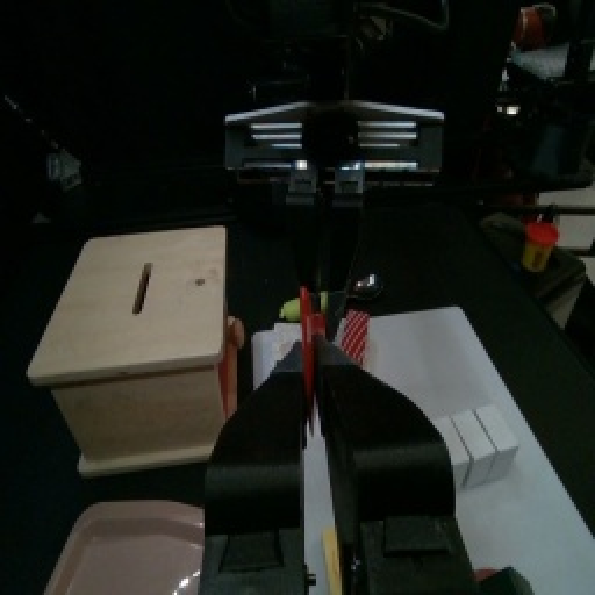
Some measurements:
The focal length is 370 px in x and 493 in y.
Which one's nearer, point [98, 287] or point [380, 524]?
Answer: Point [380, 524].
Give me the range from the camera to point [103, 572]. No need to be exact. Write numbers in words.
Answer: Two hundred eighty-one millimetres.
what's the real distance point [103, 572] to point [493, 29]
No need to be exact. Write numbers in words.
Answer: Eight hundred seventy-seven millimetres.
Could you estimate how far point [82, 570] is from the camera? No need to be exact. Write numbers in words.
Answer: Two hundred eighty-one millimetres.
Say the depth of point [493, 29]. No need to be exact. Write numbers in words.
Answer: Seven hundred one millimetres.
